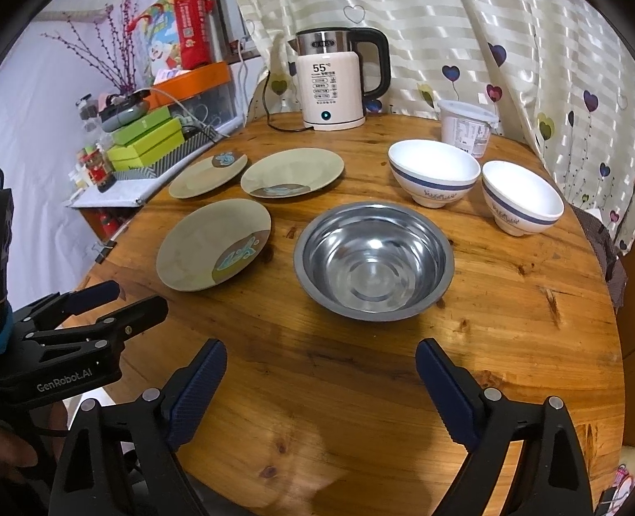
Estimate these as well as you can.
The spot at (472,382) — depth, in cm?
7.0
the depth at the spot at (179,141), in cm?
55.4
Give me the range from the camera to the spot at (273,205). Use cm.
32.6
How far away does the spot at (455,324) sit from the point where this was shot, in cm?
18.4
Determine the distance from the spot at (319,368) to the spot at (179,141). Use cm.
66.2
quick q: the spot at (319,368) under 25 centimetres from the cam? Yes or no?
Yes.
